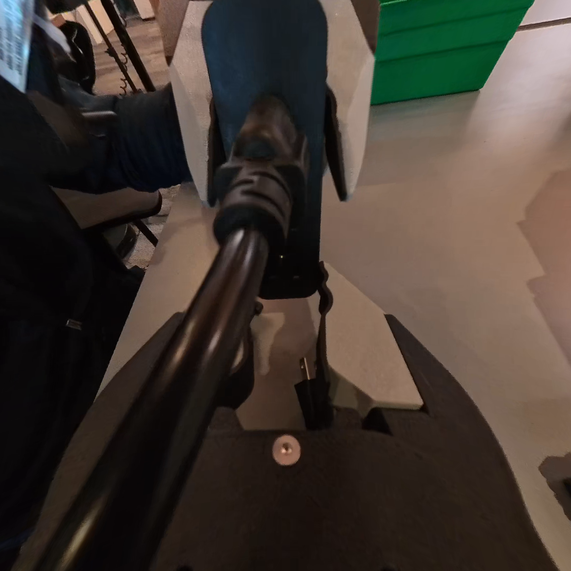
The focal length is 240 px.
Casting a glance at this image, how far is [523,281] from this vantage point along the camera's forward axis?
187mm

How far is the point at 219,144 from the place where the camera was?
0.09 metres

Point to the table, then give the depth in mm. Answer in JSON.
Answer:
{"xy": [432, 216], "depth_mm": 232}

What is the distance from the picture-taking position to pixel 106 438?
55mm

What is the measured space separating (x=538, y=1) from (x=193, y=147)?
2.577ft

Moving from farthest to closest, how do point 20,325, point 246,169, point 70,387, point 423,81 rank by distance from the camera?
point 423,81 → point 70,387 → point 20,325 → point 246,169

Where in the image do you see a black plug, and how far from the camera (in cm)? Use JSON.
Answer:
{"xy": [256, 197], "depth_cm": 6.1}

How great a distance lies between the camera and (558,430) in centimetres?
14.0

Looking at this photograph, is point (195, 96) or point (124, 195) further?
point (124, 195)

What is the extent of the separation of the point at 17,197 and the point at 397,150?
1.369ft

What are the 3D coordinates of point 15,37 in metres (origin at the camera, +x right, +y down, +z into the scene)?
(-0.174, -0.160, 0.154)

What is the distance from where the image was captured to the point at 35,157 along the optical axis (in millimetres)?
261

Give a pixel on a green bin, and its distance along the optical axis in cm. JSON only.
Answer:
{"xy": [438, 52], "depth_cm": 29.4}

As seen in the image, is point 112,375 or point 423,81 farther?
point 423,81

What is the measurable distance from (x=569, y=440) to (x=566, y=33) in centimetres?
60.9

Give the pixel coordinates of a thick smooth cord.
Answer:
[191, 324]

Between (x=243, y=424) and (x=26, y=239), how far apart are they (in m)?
0.29

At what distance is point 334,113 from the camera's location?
88 mm

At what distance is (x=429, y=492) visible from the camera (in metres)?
0.04

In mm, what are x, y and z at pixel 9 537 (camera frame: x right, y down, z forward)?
(-284, 260, 247)

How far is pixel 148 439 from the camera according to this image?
0.04 m
